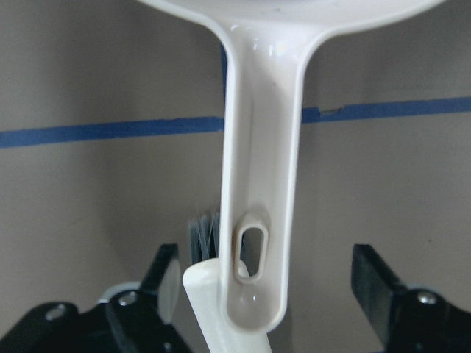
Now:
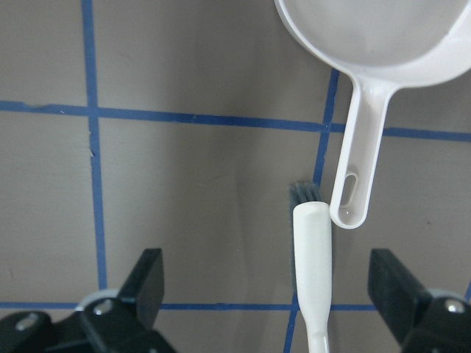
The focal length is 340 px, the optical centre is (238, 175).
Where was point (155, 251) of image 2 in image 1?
on the gripper
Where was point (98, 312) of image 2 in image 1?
on the gripper
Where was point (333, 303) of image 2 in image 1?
out of view
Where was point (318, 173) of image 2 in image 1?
hidden
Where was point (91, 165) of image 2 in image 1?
out of view
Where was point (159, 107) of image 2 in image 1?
out of view
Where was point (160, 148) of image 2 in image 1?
out of view
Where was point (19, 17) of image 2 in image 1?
out of view
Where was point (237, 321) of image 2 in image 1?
out of view
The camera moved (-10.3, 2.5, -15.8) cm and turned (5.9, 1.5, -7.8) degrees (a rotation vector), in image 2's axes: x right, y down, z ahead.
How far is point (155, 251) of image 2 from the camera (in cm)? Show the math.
Same point in image 1: it moves with the camera, so can't triangulate
Depth by eye ≈ 13.7 cm
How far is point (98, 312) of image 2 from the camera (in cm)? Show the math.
Same point in image 1: it moves with the camera, so can't triangulate
Depth by eye ≈ 9.4 cm
